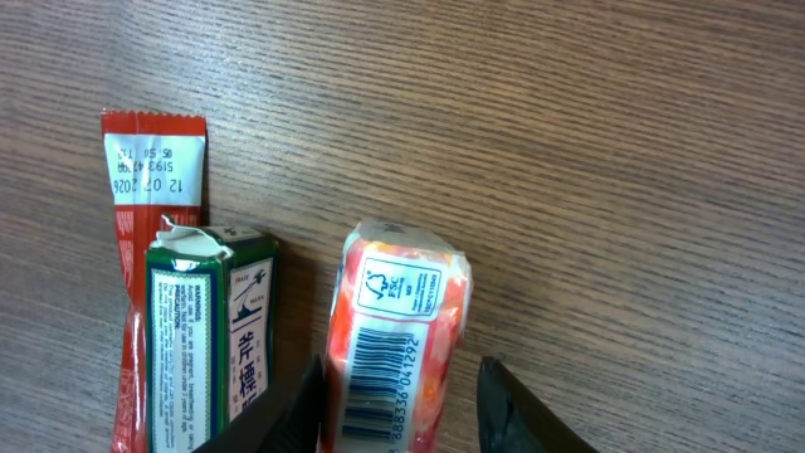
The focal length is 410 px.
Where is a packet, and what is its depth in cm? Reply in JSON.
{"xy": [404, 281], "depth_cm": 7.8}
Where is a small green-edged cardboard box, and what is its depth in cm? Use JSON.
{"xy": [210, 263], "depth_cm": 11.2}
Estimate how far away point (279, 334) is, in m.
0.148
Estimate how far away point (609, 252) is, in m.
0.132
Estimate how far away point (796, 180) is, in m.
0.124
